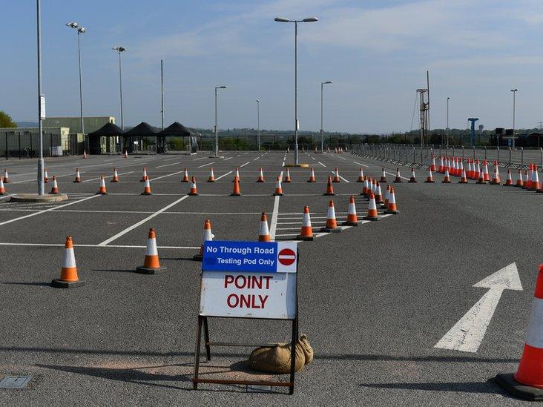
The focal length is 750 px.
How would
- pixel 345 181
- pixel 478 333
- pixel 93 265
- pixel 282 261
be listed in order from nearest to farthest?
pixel 282 261 → pixel 478 333 → pixel 93 265 → pixel 345 181

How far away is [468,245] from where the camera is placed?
12.2m

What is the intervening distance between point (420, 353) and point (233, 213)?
1182 centimetres

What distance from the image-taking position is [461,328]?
22.7ft

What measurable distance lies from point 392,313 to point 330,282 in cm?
173

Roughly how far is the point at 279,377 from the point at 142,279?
4.15 meters

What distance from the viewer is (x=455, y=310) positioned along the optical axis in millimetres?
7659

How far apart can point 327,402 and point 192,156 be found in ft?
226

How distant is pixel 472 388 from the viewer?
5.30m

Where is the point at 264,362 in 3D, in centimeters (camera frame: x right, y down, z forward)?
(-5, 120, 563)

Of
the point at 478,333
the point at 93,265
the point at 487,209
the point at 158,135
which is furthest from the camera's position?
the point at 158,135

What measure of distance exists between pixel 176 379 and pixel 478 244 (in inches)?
319

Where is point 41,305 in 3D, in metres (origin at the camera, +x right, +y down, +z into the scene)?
(-2.41, 1.07, 7.79)

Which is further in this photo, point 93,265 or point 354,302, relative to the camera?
point 93,265

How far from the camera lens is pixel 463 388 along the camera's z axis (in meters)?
5.29

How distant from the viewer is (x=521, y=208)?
18470 mm

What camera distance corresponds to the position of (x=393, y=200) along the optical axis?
1744 cm

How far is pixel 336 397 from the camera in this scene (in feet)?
16.7

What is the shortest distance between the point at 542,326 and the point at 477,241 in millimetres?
7612

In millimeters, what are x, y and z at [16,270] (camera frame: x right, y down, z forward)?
(-3377, 895, 9828)

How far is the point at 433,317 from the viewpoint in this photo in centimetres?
735

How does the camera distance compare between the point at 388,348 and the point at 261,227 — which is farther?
the point at 261,227
